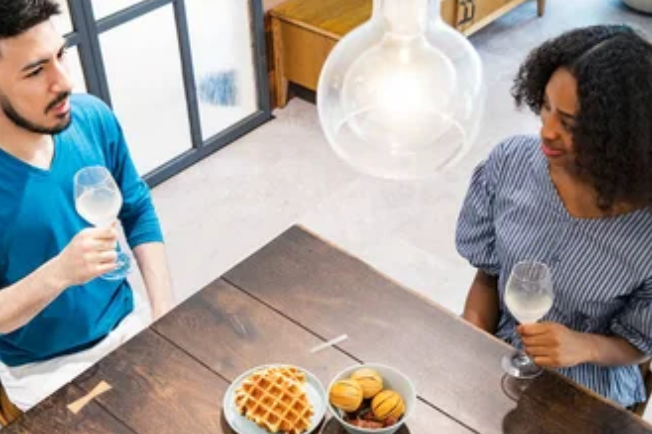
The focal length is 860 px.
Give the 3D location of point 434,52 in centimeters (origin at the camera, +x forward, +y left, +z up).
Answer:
(108, -13, 20)

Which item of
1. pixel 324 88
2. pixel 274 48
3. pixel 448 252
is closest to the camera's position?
pixel 324 88

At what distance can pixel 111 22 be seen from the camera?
3026 mm

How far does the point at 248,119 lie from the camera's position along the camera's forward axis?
3809mm

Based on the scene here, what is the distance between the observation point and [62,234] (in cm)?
185

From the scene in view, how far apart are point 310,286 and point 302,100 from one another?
90.3 inches

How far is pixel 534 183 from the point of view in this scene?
5.78 ft

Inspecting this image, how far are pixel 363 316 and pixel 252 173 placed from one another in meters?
1.86

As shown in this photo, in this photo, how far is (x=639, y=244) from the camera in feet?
5.41

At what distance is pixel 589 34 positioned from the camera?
63.3 inches

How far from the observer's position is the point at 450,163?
117cm

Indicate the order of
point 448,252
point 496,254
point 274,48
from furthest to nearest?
point 274,48 → point 448,252 → point 496,254

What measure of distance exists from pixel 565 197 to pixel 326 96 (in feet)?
2.56

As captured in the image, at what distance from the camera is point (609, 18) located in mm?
4593

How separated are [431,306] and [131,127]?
1.88 metres

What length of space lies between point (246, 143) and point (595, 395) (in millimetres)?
2400

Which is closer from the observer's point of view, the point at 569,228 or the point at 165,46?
the point at 569,228

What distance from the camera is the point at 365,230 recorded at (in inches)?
126

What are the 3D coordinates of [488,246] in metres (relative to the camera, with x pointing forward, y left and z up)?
(1.89, -0.35, -0.07)

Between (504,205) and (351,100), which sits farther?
(504,205)

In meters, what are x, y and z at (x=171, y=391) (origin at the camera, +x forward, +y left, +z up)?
(1.64, 0.30, -0.33)

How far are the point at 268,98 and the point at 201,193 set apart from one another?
0.65 metres

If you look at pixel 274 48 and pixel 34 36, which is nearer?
pixel 34 36
